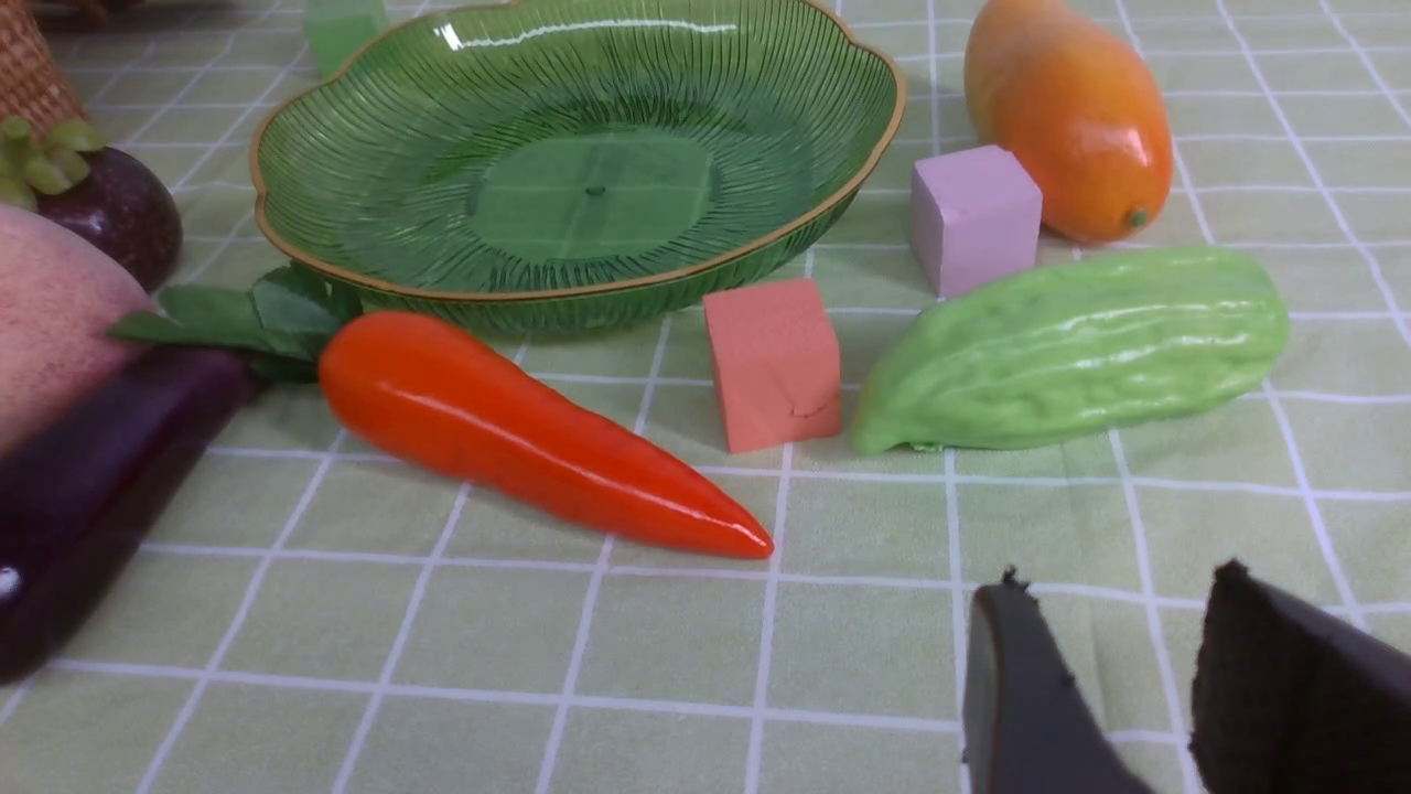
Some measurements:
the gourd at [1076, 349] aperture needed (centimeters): 4.8
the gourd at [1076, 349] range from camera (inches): 10.6
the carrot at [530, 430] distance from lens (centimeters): 28.2
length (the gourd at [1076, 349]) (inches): 4.7
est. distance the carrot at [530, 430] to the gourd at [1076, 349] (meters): 0.151
